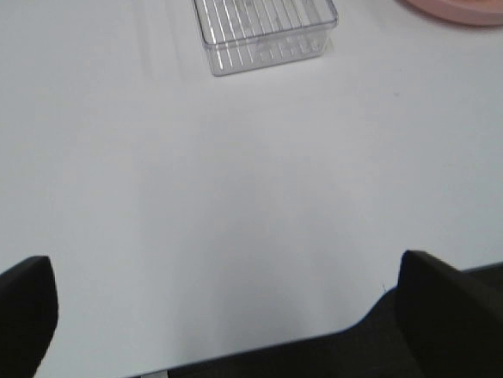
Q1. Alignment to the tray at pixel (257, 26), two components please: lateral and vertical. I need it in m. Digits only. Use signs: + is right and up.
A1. 0.040, 0.055

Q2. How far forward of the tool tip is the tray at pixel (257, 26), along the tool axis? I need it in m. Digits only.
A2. 0.395

